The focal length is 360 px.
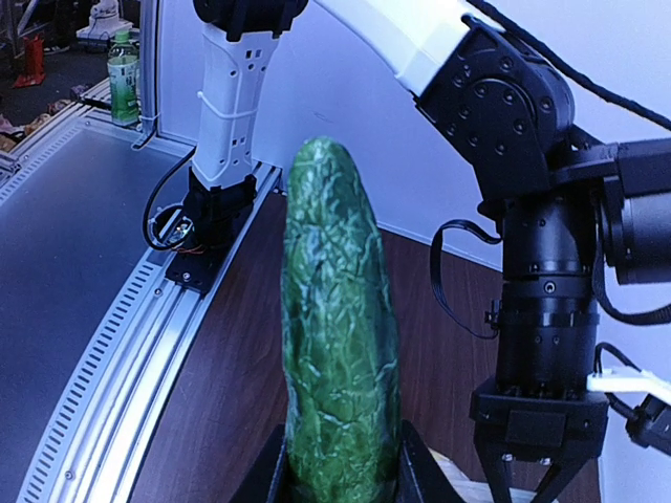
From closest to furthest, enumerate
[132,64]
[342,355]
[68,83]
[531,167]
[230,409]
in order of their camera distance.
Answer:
[342,355], [531,167], [230,409], [132,64], [68,83]

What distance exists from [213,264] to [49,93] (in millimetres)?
2549

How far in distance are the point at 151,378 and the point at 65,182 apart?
0.418 m

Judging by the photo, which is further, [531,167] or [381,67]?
[381,67]

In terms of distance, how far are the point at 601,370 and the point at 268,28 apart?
0.360 metres

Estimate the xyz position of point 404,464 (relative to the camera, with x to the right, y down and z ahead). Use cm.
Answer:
(1.4, 4.7, 6.7)

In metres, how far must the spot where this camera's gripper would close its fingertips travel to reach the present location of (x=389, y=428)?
0.030

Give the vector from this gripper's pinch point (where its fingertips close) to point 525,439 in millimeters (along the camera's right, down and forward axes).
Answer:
(85, 35, 43)

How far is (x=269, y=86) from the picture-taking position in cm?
57.5

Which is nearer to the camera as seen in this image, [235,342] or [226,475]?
[226,475]

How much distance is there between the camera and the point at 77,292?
1.327 feet

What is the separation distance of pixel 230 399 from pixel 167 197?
1.190ft

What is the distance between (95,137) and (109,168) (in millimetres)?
122

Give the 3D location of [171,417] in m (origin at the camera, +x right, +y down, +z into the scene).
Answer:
(-0.199, 0.198, 0.354)

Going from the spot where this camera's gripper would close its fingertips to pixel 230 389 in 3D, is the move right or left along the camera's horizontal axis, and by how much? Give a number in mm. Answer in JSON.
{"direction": "left", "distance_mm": 138}

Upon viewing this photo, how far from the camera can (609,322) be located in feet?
1.919

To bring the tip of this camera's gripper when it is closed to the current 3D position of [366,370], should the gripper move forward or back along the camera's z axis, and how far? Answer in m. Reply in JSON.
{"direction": "back", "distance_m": 0.027}

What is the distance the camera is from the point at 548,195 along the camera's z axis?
155mm

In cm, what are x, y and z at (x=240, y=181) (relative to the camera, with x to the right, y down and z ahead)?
(-12.2, -8.3, 41.9)

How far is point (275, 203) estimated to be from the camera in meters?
0.625

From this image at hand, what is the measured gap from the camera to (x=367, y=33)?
16.9 cm

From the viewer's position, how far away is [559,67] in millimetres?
151

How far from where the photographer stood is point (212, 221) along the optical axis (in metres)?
0.429

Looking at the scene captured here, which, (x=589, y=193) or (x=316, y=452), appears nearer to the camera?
(x=316, y=452)

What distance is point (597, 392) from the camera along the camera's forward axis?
0.131 meters

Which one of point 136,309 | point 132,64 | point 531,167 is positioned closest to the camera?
point 531,167

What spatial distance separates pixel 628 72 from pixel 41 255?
0.973m
